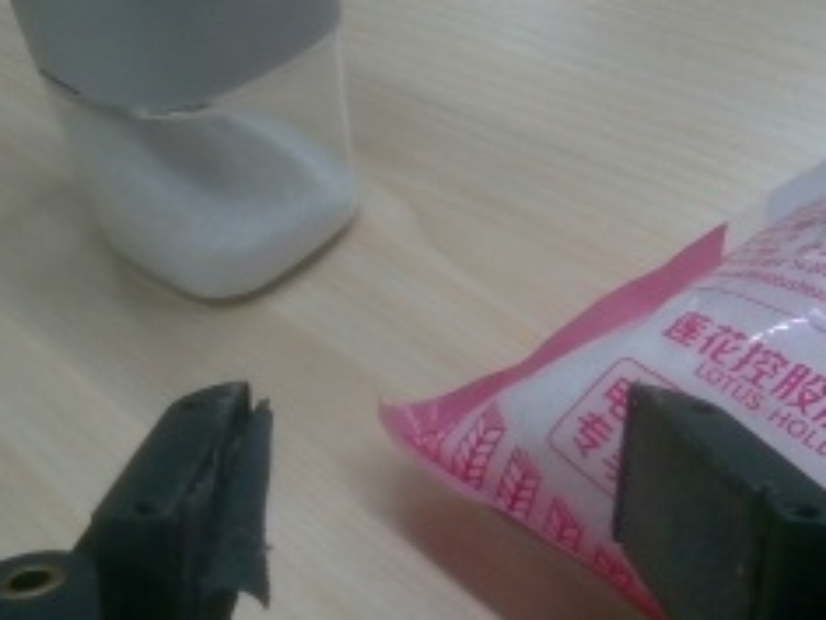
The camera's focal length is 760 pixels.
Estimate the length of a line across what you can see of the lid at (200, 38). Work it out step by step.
Real size: about 7.4 cm
Edge pixels: (26, 38), (323, 38)
Apparent size = 323 - 26 = 297 px
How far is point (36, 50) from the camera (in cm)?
19.2
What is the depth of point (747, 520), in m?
0.073
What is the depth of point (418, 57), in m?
0.330
